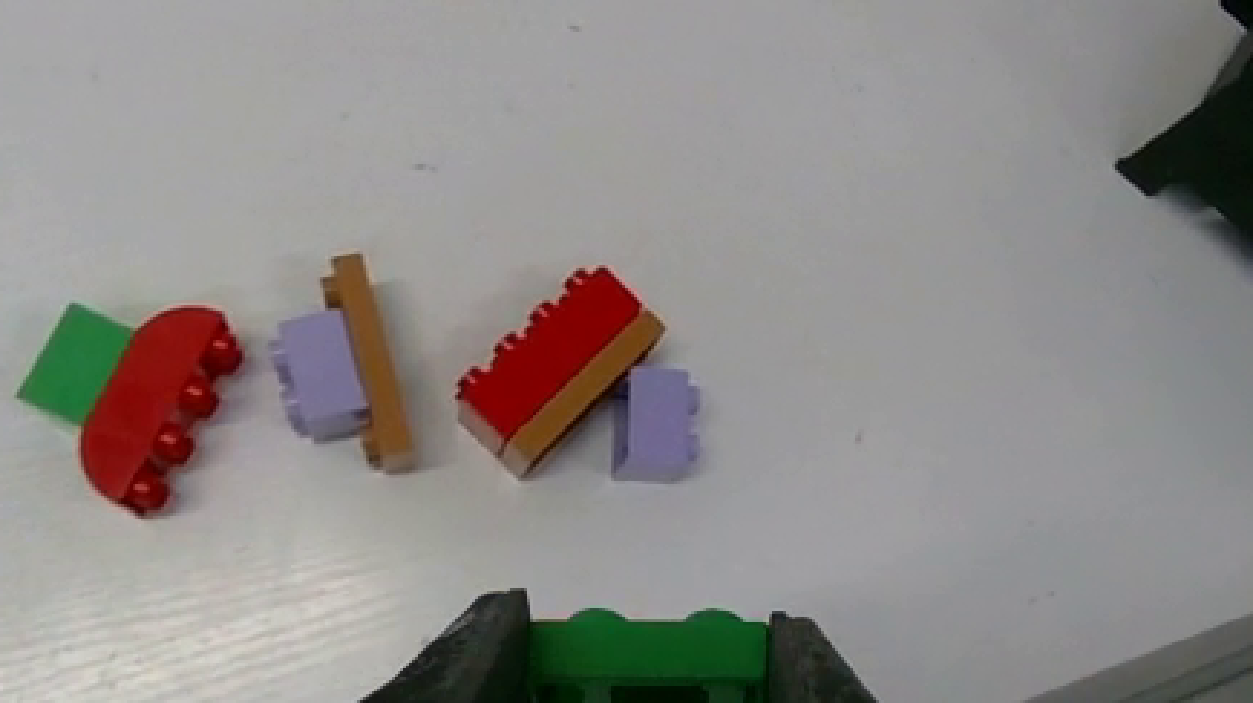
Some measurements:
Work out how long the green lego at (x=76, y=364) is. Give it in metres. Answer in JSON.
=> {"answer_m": 0.031}
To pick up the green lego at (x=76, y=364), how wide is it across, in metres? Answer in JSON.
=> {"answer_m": 0.019}
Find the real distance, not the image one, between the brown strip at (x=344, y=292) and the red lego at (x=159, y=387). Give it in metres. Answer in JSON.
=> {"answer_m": 0.059}
